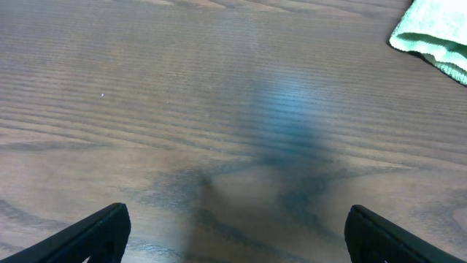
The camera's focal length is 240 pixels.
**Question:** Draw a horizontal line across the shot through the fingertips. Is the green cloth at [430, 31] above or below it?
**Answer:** Above.

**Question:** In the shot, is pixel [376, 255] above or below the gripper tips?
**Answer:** Below.

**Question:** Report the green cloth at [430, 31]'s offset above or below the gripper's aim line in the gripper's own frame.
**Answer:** Up by 6.0 centimeters.

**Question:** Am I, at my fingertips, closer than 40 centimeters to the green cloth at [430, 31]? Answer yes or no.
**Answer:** Yes.

